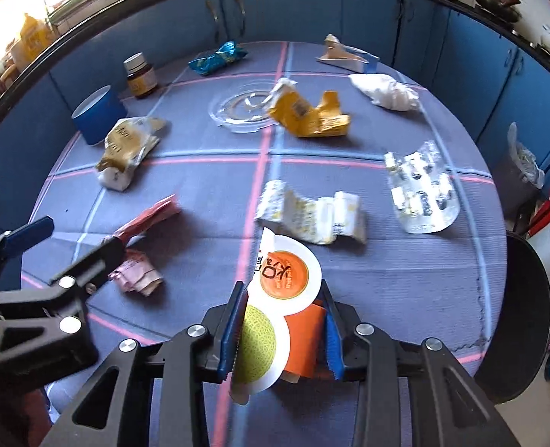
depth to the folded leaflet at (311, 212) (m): 0.15
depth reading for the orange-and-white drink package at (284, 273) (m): 0.10
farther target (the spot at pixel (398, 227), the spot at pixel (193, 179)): spot at pixel (193, 179)
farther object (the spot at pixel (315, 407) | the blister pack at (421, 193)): blister pack at (421, 193)
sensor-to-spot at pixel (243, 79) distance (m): 0.26
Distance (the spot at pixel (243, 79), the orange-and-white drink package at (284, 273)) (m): 0.27
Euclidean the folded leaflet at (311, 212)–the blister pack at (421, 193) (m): 0.09
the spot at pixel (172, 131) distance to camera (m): 0.22
